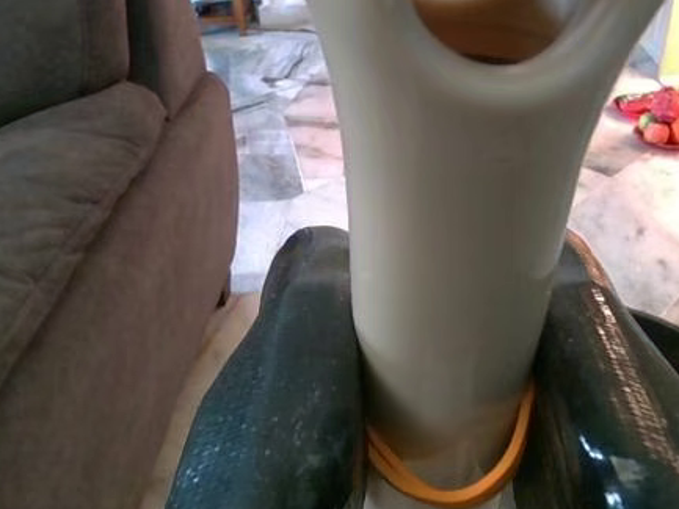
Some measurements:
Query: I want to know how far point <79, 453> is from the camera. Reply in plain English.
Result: It's roughly 62.9 centimetres from the lens.
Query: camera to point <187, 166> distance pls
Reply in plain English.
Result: It's roughly 91.6 centimetres from the lens.
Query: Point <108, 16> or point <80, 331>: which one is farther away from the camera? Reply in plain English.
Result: Point <108, 16> is deeper.
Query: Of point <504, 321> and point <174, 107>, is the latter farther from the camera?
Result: Yes
